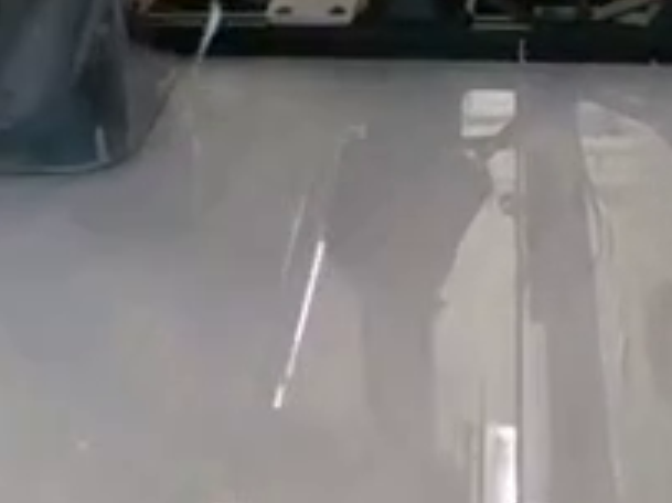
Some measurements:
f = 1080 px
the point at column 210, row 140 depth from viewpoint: 54.8 cm
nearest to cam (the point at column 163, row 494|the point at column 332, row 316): the point at column 163, row 494
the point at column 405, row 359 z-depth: 39.3 cm
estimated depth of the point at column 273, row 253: 45.8 cm
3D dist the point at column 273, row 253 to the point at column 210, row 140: 11.2 cm
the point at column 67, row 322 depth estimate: 42.1 cm
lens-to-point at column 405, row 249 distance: 45.7 cm
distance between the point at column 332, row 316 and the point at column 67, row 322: 10.5 cm
